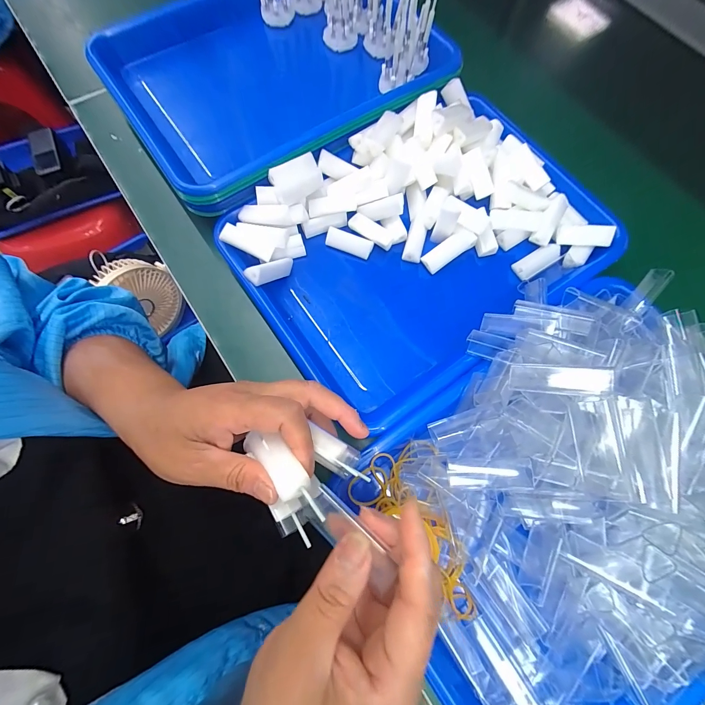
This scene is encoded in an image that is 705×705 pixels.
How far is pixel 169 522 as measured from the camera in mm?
230

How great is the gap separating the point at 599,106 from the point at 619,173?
0.33 meters

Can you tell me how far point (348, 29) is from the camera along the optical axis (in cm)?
36.2

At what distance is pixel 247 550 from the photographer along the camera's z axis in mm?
247

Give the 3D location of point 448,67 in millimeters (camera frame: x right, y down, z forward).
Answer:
(101, -300, 341)

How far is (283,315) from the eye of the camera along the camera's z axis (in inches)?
11.95

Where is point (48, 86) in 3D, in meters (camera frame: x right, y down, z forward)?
(-0.738, -0.644, 0.786)

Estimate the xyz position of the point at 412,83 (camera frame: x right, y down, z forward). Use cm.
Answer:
(6.2, -27.7, 33.3)

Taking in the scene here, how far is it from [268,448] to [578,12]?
173.0 centimetres

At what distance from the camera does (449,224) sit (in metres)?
0.31

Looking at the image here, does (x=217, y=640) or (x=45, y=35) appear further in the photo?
(x=45, y=35)

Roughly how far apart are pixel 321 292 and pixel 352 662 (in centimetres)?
27.0

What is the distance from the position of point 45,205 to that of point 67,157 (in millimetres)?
163

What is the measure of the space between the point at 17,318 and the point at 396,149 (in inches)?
13.46

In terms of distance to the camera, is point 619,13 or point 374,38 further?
point 619,13

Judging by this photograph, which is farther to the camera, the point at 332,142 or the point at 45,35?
the point at 45,35

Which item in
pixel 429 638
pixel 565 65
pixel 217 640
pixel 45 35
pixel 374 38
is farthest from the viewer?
pixel 565 65

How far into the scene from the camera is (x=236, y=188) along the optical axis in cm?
29.8

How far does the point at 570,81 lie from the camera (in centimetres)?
127.8

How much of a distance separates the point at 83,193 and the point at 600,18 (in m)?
1.73

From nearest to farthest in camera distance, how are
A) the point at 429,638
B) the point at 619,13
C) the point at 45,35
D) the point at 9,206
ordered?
the point at 429,638, the point at 45,35, the point at 9,206, the point at 619,13

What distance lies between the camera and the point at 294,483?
17.8 centimetres

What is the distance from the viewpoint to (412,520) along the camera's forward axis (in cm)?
15.2
